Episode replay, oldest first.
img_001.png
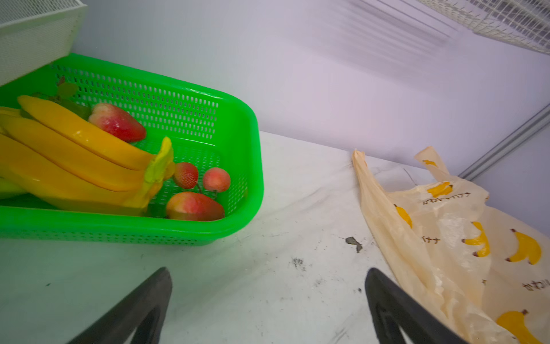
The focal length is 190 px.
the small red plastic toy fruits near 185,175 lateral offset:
4.7 inches left
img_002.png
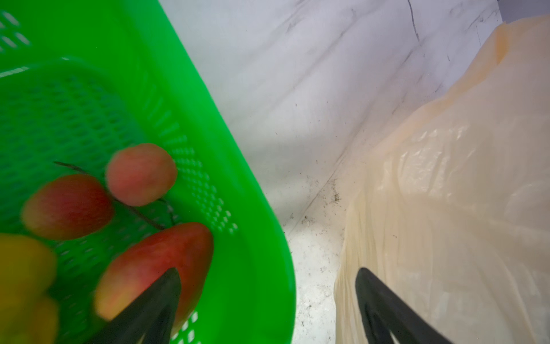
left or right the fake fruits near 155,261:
Left
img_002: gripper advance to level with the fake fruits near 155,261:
0.8 inches
